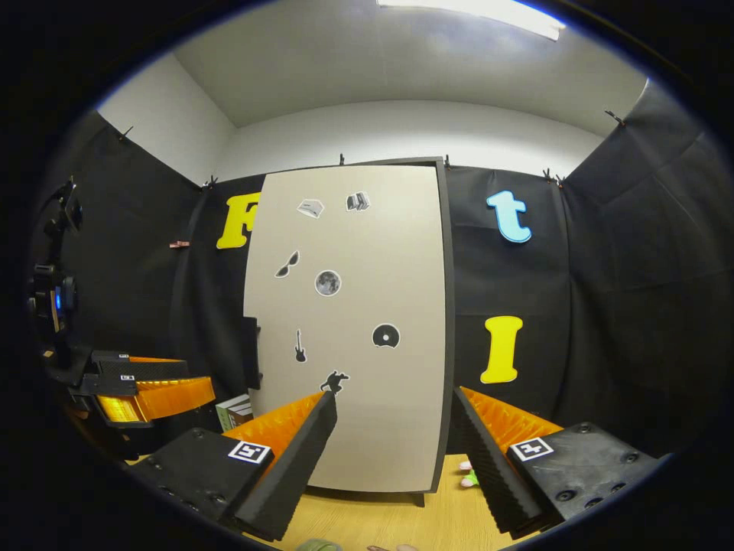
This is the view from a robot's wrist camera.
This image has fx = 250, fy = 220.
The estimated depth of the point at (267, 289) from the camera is 40.0 cm.
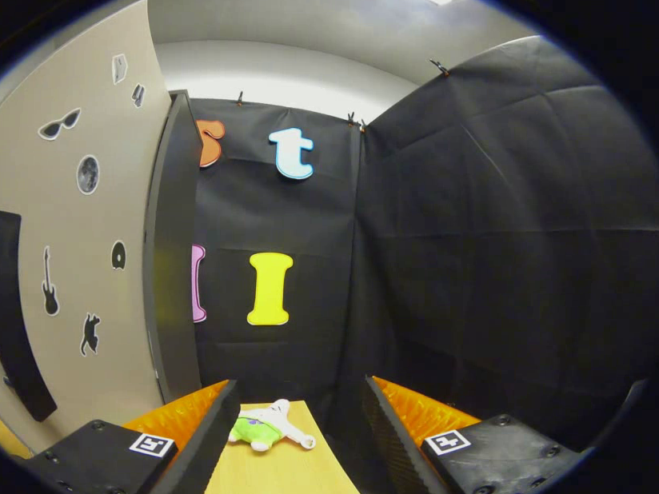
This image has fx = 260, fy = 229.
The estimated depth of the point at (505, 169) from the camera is 45.5 cm.
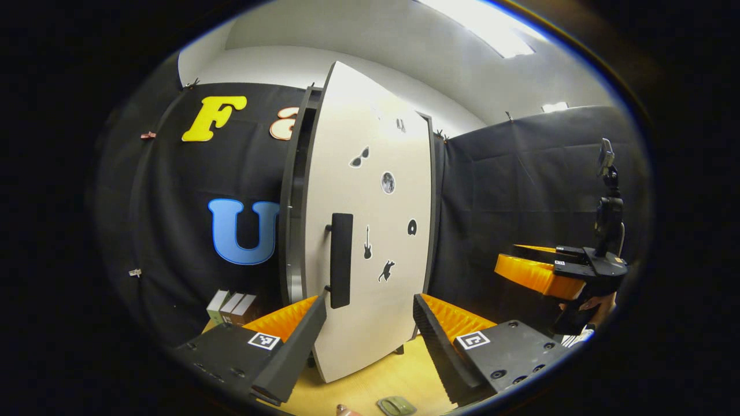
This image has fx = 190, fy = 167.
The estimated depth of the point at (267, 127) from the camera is 72.6 cm.
